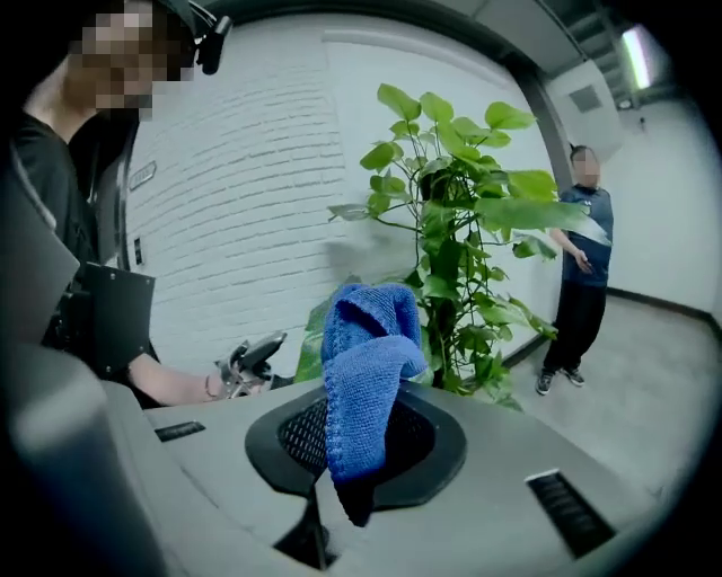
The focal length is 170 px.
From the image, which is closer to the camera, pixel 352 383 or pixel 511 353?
pixel 352 383

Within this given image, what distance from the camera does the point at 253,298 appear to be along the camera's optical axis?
0.75m

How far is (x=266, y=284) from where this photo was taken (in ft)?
2.47

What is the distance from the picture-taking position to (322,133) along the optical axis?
0.66 metres

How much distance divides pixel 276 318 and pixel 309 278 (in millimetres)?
260

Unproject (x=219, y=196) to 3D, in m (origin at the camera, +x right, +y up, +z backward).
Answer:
(-0.672, 0.438, -0.632)

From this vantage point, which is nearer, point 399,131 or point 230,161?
point 399,131

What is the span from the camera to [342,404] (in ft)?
0.22

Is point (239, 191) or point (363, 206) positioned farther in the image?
point (239, 191)

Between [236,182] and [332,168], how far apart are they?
0.47 metres

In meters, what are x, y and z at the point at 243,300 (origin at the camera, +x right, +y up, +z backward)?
(-0.565, -0.066, -0.743)

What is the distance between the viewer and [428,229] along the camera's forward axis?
1.010ft

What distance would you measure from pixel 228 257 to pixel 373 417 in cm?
91.1

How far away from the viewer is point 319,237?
2.481 feet

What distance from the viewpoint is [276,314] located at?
2.578ft

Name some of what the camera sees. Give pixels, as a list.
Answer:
- plant [451,227]

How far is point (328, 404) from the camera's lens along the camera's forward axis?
7.1cm

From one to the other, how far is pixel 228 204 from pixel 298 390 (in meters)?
0.93
